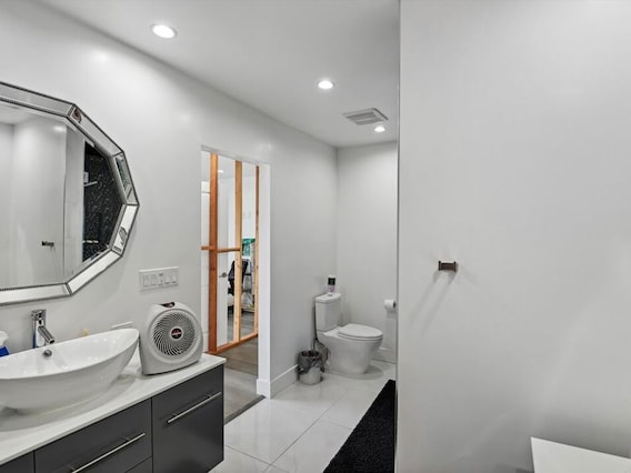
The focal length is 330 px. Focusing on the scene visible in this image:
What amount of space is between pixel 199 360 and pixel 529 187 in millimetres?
1826

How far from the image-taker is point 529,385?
128 centimetres

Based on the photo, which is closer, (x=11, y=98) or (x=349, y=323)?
(x=11, y=98)

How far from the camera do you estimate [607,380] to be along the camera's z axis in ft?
3.86

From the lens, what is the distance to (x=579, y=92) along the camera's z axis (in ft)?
3.94

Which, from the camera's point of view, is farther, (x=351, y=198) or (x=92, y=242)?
(x=351, y=198)

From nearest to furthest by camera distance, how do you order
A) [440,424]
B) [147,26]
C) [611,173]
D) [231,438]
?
1. [611,173]
2. [440,424]
3. [147,26]
4. [231,438]

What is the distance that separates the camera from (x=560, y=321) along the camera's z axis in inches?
48.6

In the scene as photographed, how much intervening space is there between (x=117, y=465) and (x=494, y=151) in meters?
2.00

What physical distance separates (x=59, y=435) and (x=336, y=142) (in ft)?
11.2

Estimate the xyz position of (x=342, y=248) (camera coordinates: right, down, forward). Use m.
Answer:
(0.35, 0.15, 4.14)

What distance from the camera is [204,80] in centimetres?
236

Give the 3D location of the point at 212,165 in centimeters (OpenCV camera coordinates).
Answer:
(-123, -85, 407)

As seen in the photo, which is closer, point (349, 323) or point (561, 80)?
point (561, 80)

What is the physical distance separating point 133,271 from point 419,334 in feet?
5.27

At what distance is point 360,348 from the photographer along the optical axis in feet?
10.8

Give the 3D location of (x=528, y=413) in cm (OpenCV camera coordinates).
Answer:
(85, 70, 128)

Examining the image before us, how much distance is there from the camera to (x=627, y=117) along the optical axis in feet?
3.74

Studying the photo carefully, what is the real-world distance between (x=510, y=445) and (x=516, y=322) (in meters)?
0.50

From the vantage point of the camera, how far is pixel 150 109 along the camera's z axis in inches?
80.7

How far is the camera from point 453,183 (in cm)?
141

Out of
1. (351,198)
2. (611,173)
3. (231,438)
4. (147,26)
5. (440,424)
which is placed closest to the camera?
(611,173)

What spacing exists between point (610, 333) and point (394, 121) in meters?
2.49
